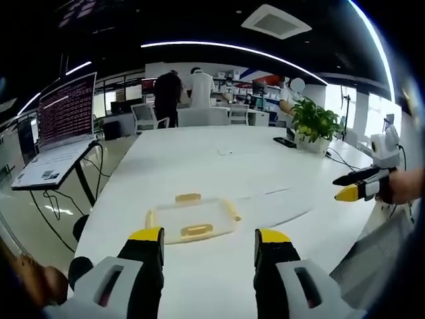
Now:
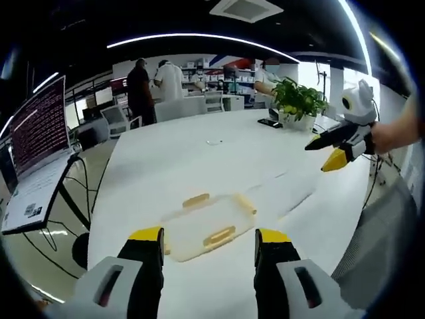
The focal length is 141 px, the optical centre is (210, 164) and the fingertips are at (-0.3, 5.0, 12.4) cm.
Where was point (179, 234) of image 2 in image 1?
[165, 222]
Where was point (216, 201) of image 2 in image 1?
[205, 203]
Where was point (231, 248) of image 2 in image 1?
[206, 244]
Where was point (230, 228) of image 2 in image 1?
[207, 225]
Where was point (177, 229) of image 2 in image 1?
[164, 218]
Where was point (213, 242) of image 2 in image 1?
[190, 234]
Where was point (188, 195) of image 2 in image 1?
[184, 193]
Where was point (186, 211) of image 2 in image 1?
[176, 206]
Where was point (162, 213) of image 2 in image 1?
[156, 203]
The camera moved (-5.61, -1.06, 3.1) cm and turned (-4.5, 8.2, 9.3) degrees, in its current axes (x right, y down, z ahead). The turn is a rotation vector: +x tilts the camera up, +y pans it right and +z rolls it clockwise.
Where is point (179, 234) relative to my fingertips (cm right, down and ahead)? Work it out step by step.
Match in image 1: (165, 222)
Lens distortion: large, but it mostly cancels out here
Corrected for the turn = (165, 222) rotated by (4.5, -8.2, -9.3) degrees = (153, 220)
Disparity in x = 153 - 179 = -26 px
Pixels from centre = 153 - 210 = -57 px
Depth = (focal length * move right - pixels from centre * move ahead) / disparity = (141 * (-5.61) - (-57) * 3.1) / (-26) = (-791.01 - (-176.7)) / (-26) = -614.31 / (-26) = 23.6 cm
Right of the camera: about -5.8 cm
Down from the camera: about 13.0 cm
Offset = (right, down, depth) - fingertips = (-5.8, 13.0, 23.6) - (-0.3, 5.0, 12.4) = (-5.5, 8.0, 11.2) cm
Between the fingers? no
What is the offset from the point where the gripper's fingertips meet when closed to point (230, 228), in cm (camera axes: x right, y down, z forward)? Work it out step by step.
Match in image 1: (207, 225)
Lens distortion: small
Corrected for the turn = (207, 225) rotated by (4.5, -8.2, -9.3) degrees = (196, 214)
Disparity in x = 196 - 230 = -34 px
Pixels from centre = 196 - 210 = -14 px
Depth = (focal length * move right - pixels from centre * move ahead) / disparity = (141 * (-5.61) - (-14) * 3.1) / (-34) = (-791.01 - (-43.4)) / (-34) = -747.61 / (-34) = 22.0 cm
Right of the camera: about 3.3 cm
Down from the camera: about 10.8 cm
Offset = (right, down, depth) - fingertips = (3.3, 10.8, 22.0) - (-0.3, 5.0, 12.4) = (3.6, 5.8, 9.6) cm
Between the fingers? no
